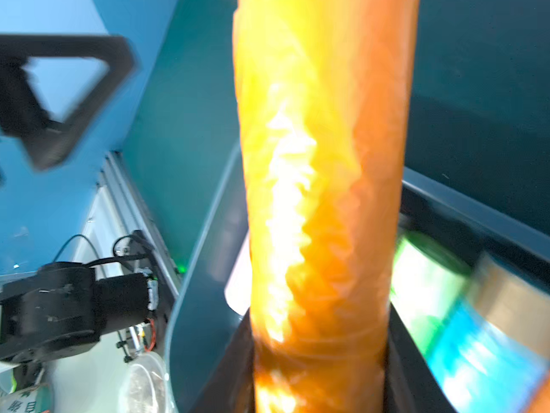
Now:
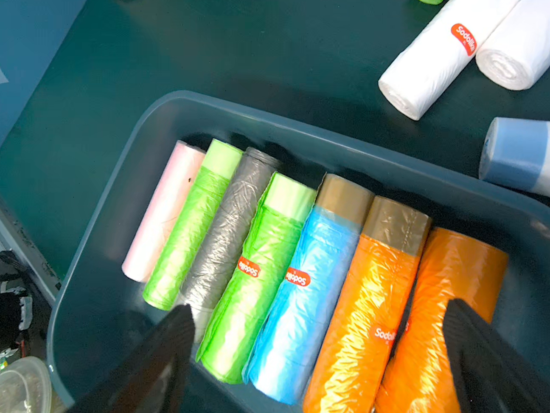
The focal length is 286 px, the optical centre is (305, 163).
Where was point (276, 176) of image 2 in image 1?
[405, 249]
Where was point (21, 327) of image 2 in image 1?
[150, 307]
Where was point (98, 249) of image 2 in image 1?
[205, 271]
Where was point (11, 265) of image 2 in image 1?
[141, 244]
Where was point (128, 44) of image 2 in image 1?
[225, 29]
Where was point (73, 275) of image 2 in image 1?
[182, 301]
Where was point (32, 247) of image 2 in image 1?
[155, 229]
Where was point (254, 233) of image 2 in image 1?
hidden
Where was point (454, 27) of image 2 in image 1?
out of view
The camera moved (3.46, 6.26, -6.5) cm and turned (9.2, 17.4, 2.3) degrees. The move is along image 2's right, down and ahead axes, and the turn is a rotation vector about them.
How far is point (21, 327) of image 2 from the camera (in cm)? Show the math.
In image 1: (150, 307)
Lens distortion: small, but non-square pixels can throw off triangulation
Depth ≈ 33.1 cm
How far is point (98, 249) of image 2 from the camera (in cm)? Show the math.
In image 1: (205, 271)
Lens distortion: small, but non-square pixels can throw off triangulation
Depth ≈ 26.6 cm
